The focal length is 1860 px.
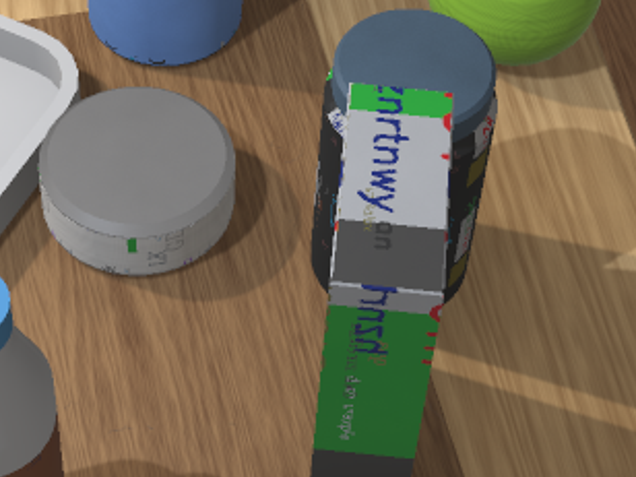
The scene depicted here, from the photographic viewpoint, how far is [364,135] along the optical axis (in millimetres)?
637

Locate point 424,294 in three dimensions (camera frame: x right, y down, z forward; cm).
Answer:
(3.4, 1.8, 59.9)

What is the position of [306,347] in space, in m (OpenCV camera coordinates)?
(-0.005, 0.046, 0.786)

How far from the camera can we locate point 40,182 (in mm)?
802

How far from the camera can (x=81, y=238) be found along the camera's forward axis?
31.00 inches

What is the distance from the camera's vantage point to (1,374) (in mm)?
602

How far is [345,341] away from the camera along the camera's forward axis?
2.047ft

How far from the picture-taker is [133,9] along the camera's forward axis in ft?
2.773

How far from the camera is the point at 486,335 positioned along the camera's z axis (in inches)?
31.38

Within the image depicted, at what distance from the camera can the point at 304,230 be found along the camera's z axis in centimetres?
82.4

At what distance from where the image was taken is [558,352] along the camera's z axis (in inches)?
31.26
